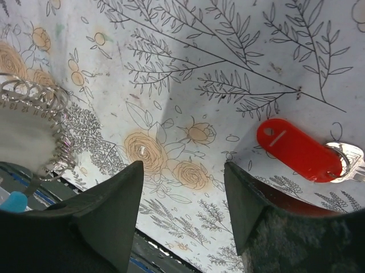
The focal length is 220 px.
1. How far am I from the red key @ (296, 148), measured at the fingertips? Roughly is fine.
Approximately 3 inches
